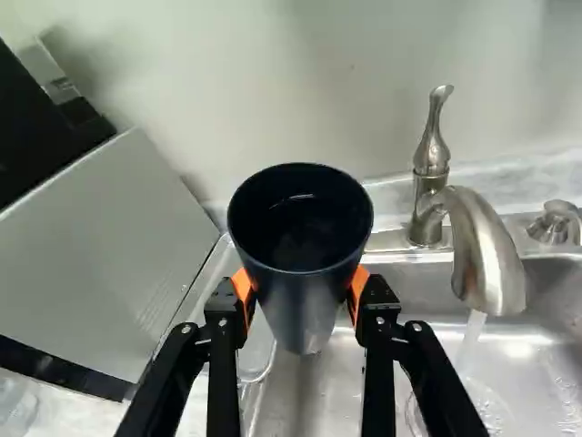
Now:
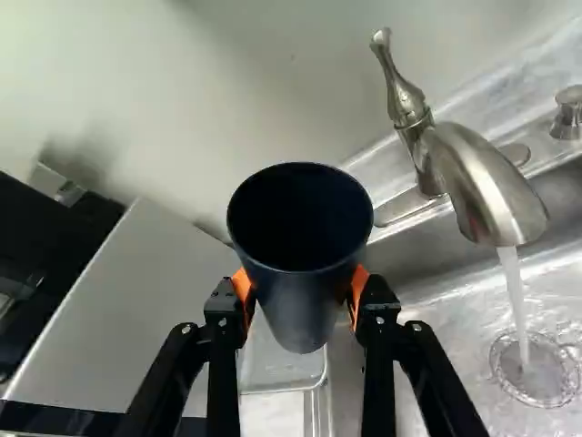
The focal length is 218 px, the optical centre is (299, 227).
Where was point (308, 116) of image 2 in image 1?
[339, 127]
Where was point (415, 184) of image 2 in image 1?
[401, 227]
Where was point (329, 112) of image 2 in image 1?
[359, 131]
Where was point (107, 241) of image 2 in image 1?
[85, 159]
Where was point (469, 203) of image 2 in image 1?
[470, 264]
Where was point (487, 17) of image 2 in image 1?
[520, 114]
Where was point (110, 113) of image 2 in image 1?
[144, 29]
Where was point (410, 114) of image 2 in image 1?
[432, 166]
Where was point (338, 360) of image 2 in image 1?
[278, 362]
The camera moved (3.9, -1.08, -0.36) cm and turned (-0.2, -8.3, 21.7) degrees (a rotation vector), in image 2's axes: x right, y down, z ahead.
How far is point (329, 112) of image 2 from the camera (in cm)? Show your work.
In image 1: (359, 131)
Lens distortion: small
Corrected for the turn = (359, 131) rotated by (0.2, 8.3, -21.7) degrees = (351, 104)
Shift in x = 351 - 329 = 22 px
Pixels from centre = 351 - 299 = 52 px
Depth = (focal length · move right - pixels from centre · move ahead) / shift = (218 · 3.9 - 52 · (-0.36)) / 22 = (850.2 - (-18.72)) / 22 = 868.92 / 22 = 39.5 cm
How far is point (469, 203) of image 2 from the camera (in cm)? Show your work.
In image 1: (470, 264)
Lens distortion: small
Corrected for the turn = (470, 264) rotated by (0.2, 8.3, -21.7) degrees = (529, 187)
Shift in x = 529 - 469 = 60 px
Pixels from centre = 529 - 299 = 230 px
Depth = (focal length · move right - pixels from centre · move ahead) / shift = (218 · 3.9 - 230 · (-0.36)) / 60 = (850.2 - (-82.8)) / 60 = 933 / 60 = 15.6 cm
